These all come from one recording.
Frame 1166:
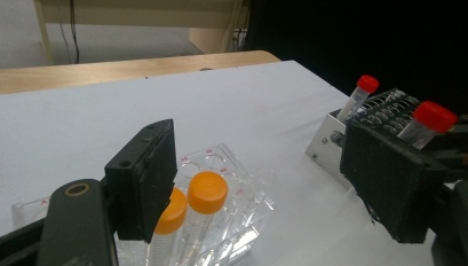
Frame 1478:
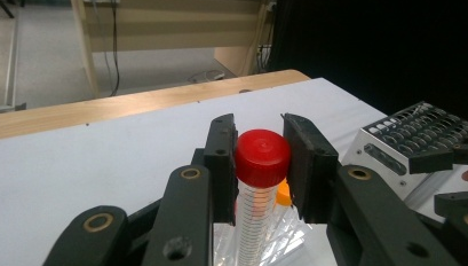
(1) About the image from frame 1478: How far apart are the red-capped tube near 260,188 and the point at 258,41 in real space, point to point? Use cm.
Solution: 193.4
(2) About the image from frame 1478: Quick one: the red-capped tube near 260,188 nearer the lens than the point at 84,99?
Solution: Yes
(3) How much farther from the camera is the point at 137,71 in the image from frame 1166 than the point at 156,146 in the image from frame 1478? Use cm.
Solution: 8.7
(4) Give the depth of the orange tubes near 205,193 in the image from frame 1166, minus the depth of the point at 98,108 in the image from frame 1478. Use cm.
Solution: -33.4
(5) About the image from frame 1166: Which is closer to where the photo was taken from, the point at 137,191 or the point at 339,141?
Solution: point at 137,191
